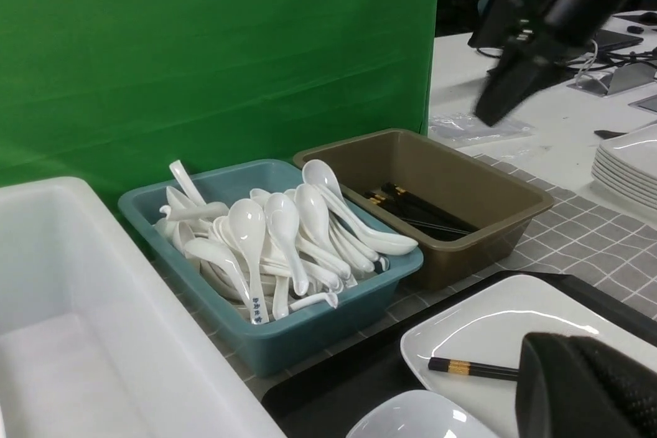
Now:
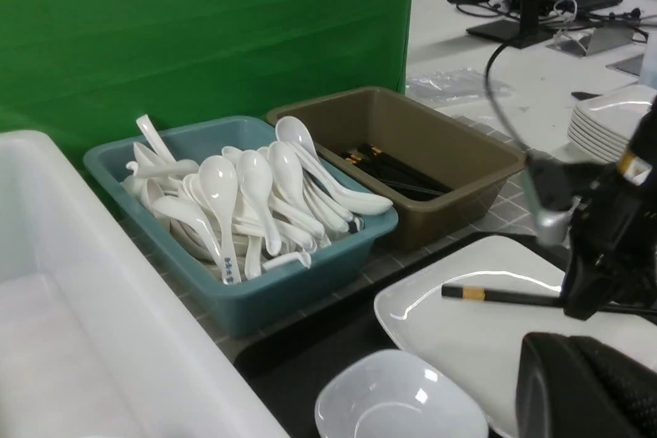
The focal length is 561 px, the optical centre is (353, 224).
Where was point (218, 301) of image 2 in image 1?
[245, 340]
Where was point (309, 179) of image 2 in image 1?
[335, 220]
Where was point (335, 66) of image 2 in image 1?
[359, 110]
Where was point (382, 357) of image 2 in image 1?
[410, 397]
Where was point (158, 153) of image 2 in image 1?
[189, 197]
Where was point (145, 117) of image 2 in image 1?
[177, 162]
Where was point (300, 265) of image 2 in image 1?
[327, 306]
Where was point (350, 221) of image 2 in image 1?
[375, 261]
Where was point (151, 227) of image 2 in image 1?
[182, 268]
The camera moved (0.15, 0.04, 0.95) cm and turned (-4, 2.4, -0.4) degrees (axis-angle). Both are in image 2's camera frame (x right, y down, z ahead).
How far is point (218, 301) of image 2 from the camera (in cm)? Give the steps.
Same point in image 1: (245, 340)
Lens distortion: small
Without the rotation = (245, 340) rotated by (4, -2.4, 0.4) degrees = (221, 300)
Parallax in x = 221 - 218 = 3 px, too small to triangulate
Depth by eye ≈ 49.0 cm
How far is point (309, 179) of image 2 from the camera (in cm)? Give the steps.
Same point in image 1: (335, 220)
Lens distortion: small
Without the rotation = (335, 220) rotated by (4, -2.4, 0.4) degrees = (311, 180)
Parallax in x = 311 - 309 = 2 px, too small to triangulate
Depth by eye ≈ 64.9 cm
